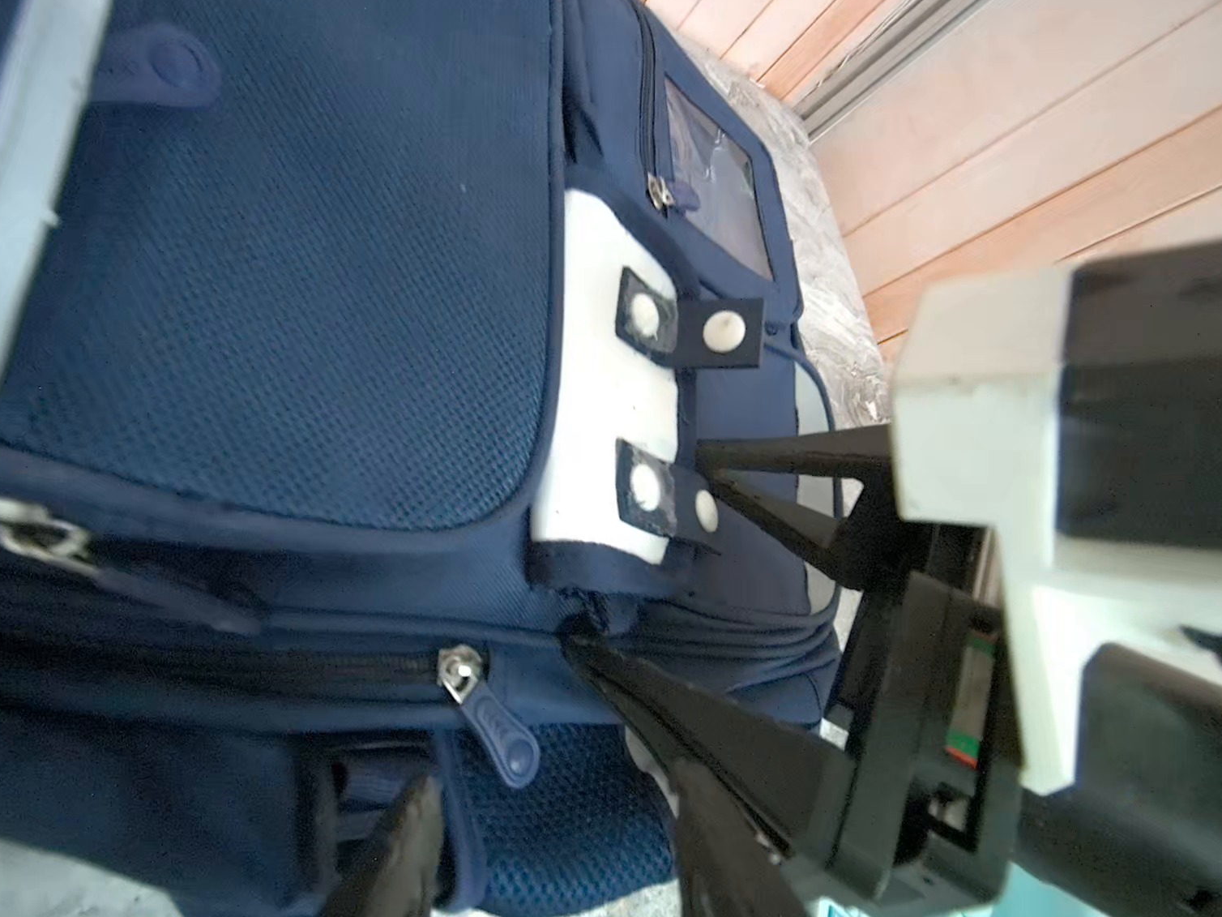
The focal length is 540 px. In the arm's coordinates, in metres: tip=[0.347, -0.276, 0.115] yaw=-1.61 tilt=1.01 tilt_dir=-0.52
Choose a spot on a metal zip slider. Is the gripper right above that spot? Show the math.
Metal zip slider: at (510, 744)
Spot straight below the gripper: (477, 784)
Error right in the picture ~ 0.021 m
Error up in the picture ~ 0.006 m
Picture right, in the arm's axes = (cos(yaw), sin(yaw)) = (cos(-1.61), sin(-1.61)) = (-0.039, -0.999)
Picture up, in the arm's axes = (-sin(yaw), cos(yaw)) = (0.999, -0.039)
Move = error right * picture right + error up * picture up = 0.021 * (-0.039, -0.999) + 0.006 * (0.999, -0.039) = (0.005, -0.021) m
Goal = tip + move = (0.347, -0.276) + (0.005, -0.021) = (0.352, -0.297) m
Length of the move = sqrt(0.005**2 + (-0.021)**2) = 0.022 m
Lined up (within 0.02 m)? 0.022 >= 0.02, so no
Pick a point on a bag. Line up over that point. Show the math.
Bag: at (299, 298)
Spot straight below the gripper: (477, 784)
Error right in the picture ~ -0.050 m
Error up in the picture ~ 0.087 m
Picture right, in the arm's axes = (cos(yaw), sin(yaw)) = (cos(-1.61), sin(-1.61)) = (-0.039, -0.999)
Picture up, in the arm's axes = (-sin(yaw), cos(yaw)) = (0.999, -0.039)
Move = error right * picture right + error up * picture up = -0.050 * (-0.039, -0.999) + 0.087 * (0.999, -0.039) = (0.089, 0.047) m
Goal = tip + move = (0.347, -0.276) + (0.089, 0.047) = (0.436, -0.229) m
Length of the move = sqrt(0.089**2 + 0.047**2) = 0.101 m
Already lined up (within 0.02 m)? 0.101 >= 0.02, so no
